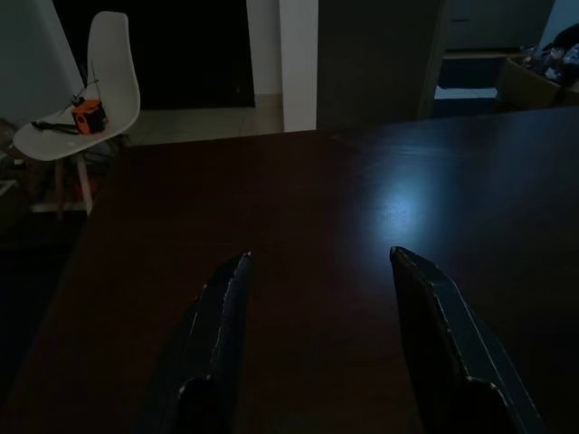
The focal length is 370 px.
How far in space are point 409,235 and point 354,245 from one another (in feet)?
0.178

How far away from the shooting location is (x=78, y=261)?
318 millimetres

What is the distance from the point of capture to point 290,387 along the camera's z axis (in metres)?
0.223

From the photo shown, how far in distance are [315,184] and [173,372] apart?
35.6 cm

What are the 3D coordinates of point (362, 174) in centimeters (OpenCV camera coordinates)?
(8.0, -4.8, 43.2)

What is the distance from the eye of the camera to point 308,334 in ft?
0.831

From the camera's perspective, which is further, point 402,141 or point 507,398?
point 402,141

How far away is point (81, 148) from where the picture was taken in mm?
1134

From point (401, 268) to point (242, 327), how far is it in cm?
4.5

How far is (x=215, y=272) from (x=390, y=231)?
274 millimetres

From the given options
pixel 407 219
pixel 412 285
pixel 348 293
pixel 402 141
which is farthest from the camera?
pixel 402 141

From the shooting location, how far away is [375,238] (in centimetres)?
33.9

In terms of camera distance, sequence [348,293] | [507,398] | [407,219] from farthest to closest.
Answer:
[407,219] > [348,293] > [507,398]

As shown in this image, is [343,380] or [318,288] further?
[318,288]

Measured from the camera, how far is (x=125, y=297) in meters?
0.284

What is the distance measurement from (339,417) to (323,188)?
0.247 m

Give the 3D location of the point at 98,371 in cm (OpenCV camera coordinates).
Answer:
(-12.5, 10.0, 23.6)

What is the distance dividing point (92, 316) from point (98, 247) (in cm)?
8.2

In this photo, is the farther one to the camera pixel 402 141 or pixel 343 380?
pixel 402 141

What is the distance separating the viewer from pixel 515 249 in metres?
0.324

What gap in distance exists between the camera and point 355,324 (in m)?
0.259

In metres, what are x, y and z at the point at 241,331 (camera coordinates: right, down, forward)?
(-0.013, 0.028, 0.090)

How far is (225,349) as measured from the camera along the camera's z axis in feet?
0.246
